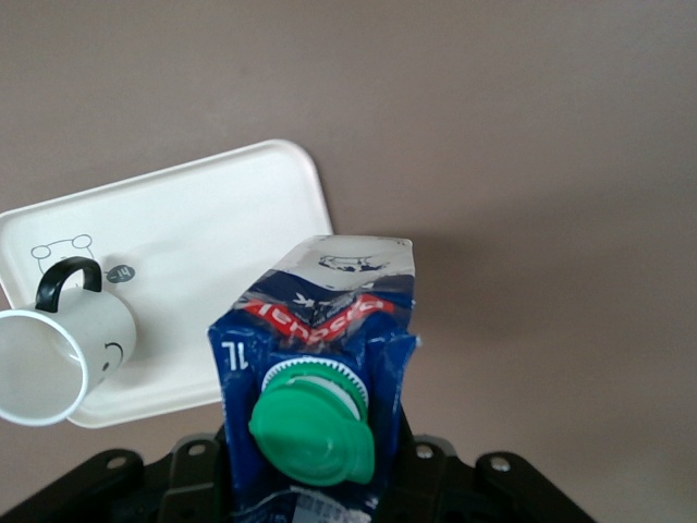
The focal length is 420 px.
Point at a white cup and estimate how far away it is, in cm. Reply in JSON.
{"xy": [57, 353], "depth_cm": 35.2}
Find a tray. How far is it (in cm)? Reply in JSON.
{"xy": [180, 236], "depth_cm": 37.2}
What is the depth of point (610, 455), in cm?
41.8
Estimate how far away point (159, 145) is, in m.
0.363
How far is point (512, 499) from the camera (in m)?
0.095
